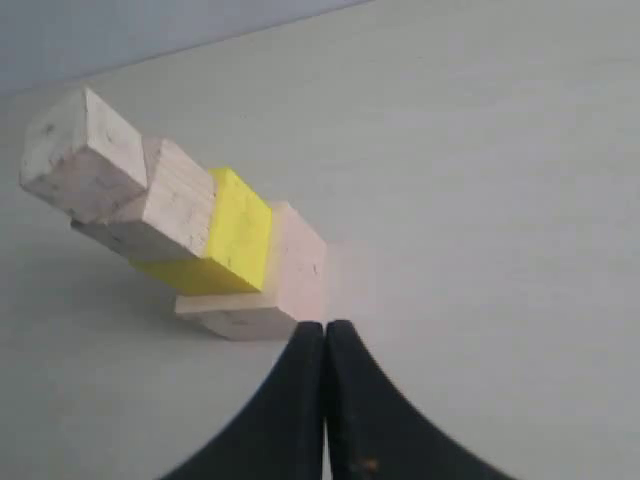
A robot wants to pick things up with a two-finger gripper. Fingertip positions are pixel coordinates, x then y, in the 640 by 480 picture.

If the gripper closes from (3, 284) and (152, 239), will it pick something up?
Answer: No

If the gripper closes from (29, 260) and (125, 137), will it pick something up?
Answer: No

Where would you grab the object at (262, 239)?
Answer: [[51, 231], [149, 110]]

